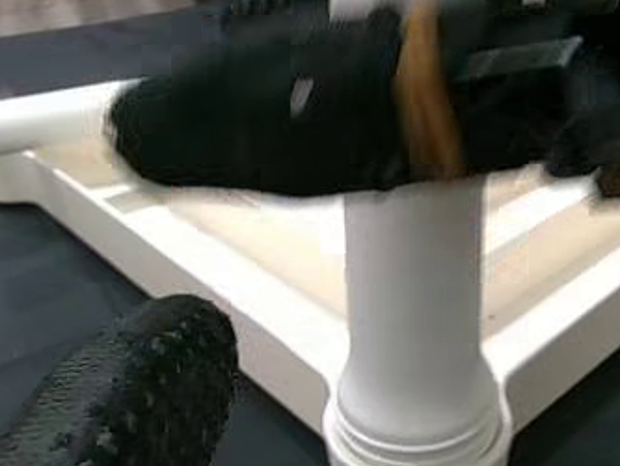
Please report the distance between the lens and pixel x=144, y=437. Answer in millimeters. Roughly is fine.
Depth: 73 mm.
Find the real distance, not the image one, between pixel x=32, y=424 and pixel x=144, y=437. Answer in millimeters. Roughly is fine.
Somewhere around 10 mm.
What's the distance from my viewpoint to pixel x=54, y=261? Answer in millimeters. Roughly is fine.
It's about 373 mm away.
